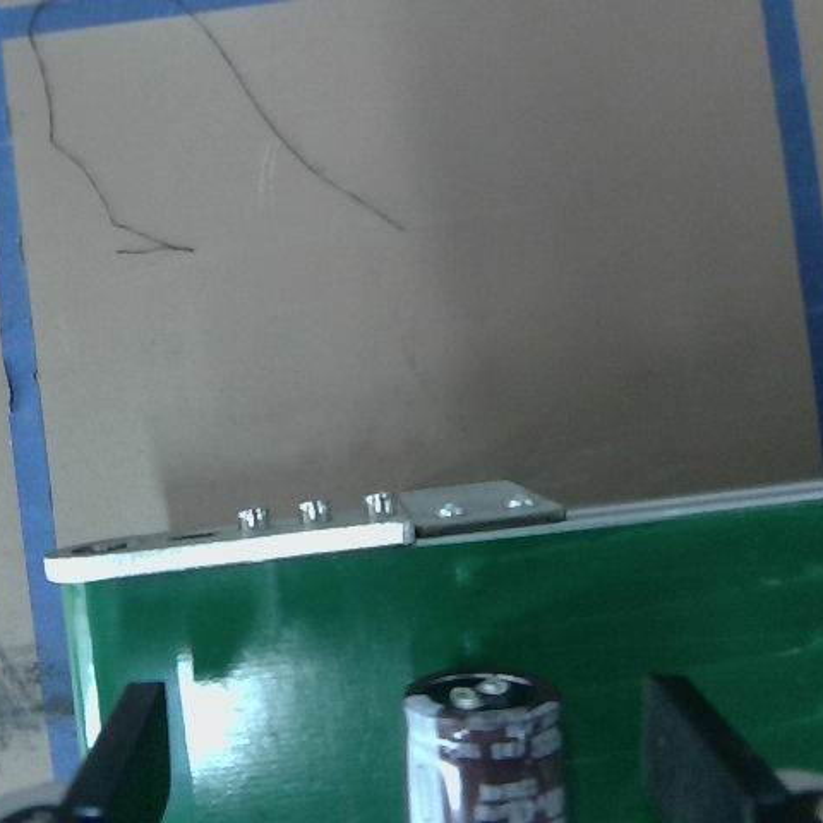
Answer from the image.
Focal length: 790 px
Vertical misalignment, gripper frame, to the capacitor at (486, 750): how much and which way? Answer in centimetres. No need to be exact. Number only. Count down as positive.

+1

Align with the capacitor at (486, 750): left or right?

right

